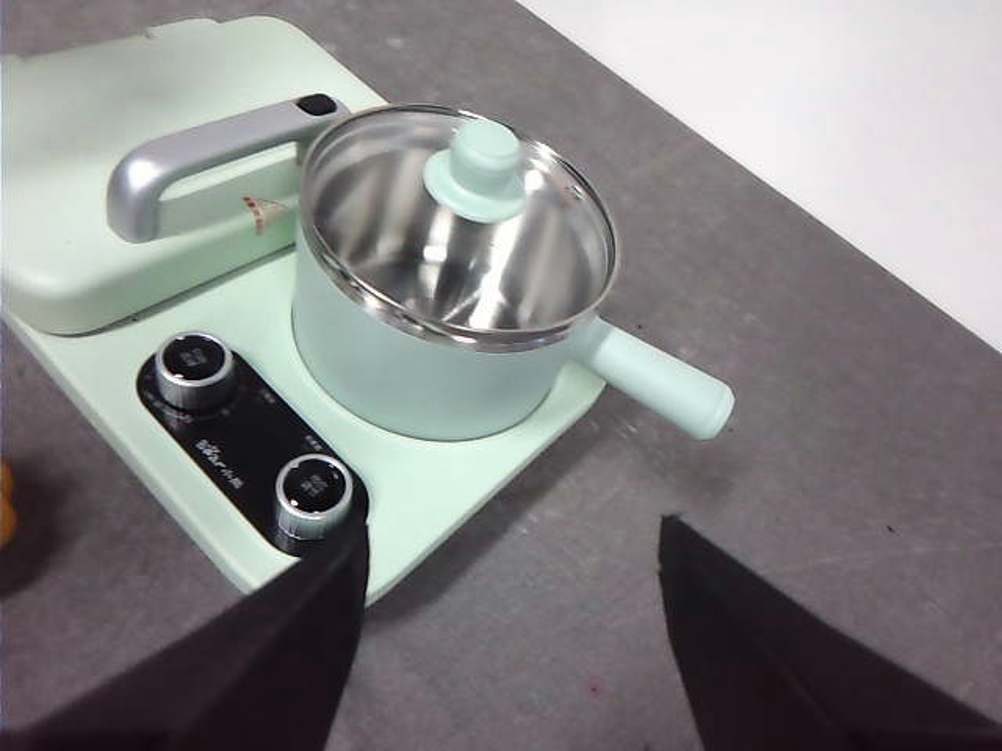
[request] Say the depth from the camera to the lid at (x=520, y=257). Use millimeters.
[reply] 383 mm
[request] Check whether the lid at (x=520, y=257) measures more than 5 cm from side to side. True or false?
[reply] True
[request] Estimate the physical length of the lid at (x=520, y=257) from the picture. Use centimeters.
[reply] 15.6 cm
